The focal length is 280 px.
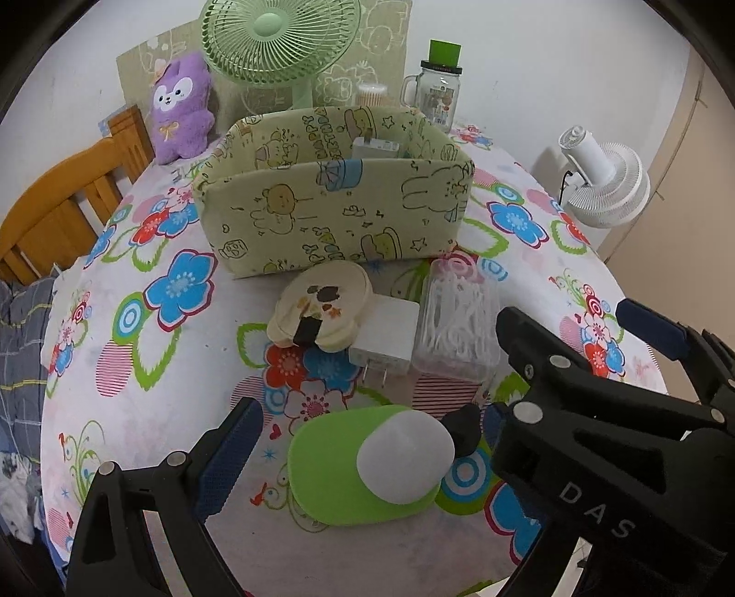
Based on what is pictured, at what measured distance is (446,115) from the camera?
0.383 metres

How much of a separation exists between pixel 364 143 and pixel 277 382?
0.236 m

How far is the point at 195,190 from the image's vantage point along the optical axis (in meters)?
0.139

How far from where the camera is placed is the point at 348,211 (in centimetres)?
18.1

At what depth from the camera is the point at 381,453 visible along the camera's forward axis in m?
0.137

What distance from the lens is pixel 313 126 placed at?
0.796 feet

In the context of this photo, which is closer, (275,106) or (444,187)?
(444,187)

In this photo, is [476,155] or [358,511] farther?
[476,155]

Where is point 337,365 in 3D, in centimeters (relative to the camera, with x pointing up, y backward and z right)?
(-3.0, -19.3, -2.3)

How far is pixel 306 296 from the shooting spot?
202 millimetres

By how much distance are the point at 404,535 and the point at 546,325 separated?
204 millimetres

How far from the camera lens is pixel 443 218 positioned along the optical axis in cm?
20.2

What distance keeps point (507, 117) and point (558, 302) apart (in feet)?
1.972

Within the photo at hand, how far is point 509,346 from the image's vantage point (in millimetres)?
106

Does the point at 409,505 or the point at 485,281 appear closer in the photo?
the point at 409,505

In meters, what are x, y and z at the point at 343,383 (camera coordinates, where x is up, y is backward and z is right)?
(-0.042, -0.186, -0.019)

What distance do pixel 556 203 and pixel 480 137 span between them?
22.2cm

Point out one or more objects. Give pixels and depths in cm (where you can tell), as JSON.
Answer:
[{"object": "green cartoon-print storage box", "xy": [335, 206], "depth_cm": 17.7}, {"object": "cream bear-shaped case", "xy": [324, 305], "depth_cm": 18.9}, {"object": "white plug adapter", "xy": [388, 340], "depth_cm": 17.7}, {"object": "green desk fan", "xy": [280, 41]}, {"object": "white charger", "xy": [375, 148], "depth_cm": 24.2}, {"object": "white dome", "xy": [367, 464], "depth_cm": 13.5}]
